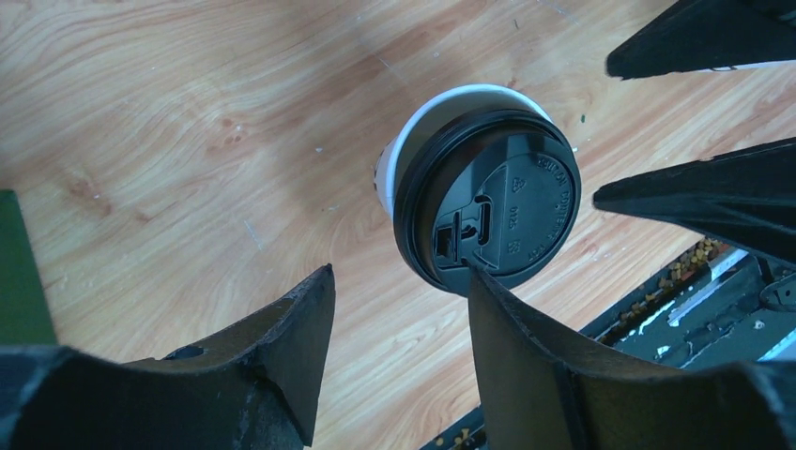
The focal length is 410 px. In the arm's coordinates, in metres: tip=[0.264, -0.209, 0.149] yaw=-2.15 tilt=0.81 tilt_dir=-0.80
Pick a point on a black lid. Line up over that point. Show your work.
Black lid: pixel (487, 199)
Where the gripper would land: (357, 233)
Offset right in the picture ≈ 0.039 m
Offset up in the picture ≈ 0.028 m
Picture right, in the arm's axes = (cos(yaw), sin(yaw)) = (cos(-2.15), sin(-2.15)) = (-0.547, -0.837)
Picture up, in the arm's axes = (-sin(yaw), cos(yaw)) = (0.837, -0.547)
Move = offset right × picture right + offset up × picture up = 0.039 × (-0.547, -0.837) + 0.028 × (0.837, -0.547) = (0.002, -0.048) m
New position = tip + move = (0.264, -0.209) + (0.002, -0.048) = (0.266, -0.257) m
Length of the move = √(0.002² + (-0.048)²) = 0.048 m
Already lined up (within 0.02 m)? 0.048 ≥ 0.02, so no
